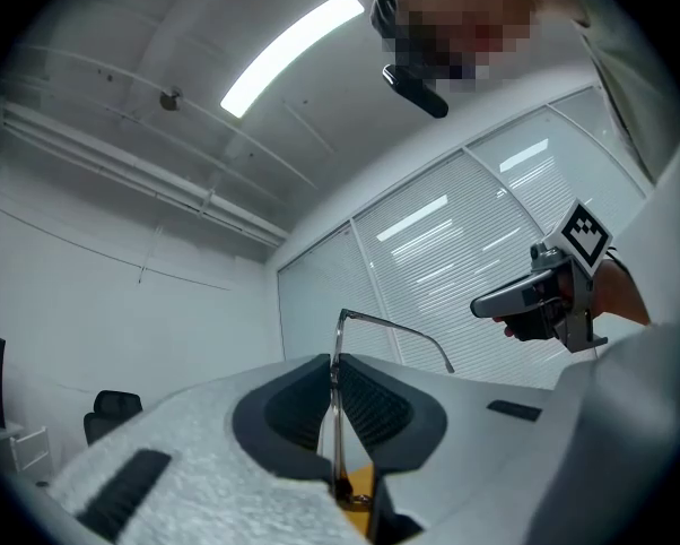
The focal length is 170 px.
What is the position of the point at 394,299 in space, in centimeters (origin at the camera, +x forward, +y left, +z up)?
(108.5, -35.9, -17.4)

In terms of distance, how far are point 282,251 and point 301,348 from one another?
1.163 meters

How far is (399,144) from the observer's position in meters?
1.400

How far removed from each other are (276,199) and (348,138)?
1.258 metres

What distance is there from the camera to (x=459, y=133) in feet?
3.397

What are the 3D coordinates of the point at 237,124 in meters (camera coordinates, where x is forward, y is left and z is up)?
(1.359, 1.131, 1.665)

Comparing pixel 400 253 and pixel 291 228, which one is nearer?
pixel 400 253

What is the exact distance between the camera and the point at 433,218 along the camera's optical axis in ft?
3.489

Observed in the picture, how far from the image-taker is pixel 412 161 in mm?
1257

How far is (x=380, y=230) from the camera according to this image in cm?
129.6

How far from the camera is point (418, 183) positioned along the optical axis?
46.90 inches

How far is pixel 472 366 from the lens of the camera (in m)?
0.712

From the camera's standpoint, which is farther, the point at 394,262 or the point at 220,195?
the point at 220,195

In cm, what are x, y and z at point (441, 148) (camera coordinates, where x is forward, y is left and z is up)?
(111.7, -85.0, 102.4)

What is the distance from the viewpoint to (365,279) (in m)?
1.250

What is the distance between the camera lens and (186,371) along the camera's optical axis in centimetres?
96.2

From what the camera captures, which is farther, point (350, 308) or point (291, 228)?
point (291, 228)

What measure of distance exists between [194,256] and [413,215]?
6.907 feet

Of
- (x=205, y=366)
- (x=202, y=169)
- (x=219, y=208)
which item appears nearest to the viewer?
(x=205, y=366)

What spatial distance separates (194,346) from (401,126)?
2.952 metres

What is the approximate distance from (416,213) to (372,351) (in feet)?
3.323

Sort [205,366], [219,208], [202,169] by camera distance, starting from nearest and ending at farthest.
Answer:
[205,366] < [219,208] < [202,169]

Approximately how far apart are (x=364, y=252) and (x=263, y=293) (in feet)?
4.518
